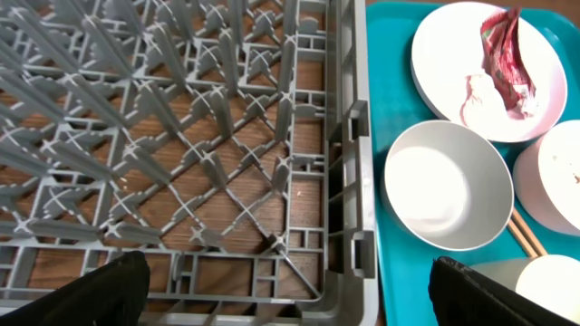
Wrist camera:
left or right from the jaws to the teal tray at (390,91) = right
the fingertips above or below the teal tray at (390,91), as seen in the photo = below
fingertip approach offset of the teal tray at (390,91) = 27.3 centimeters
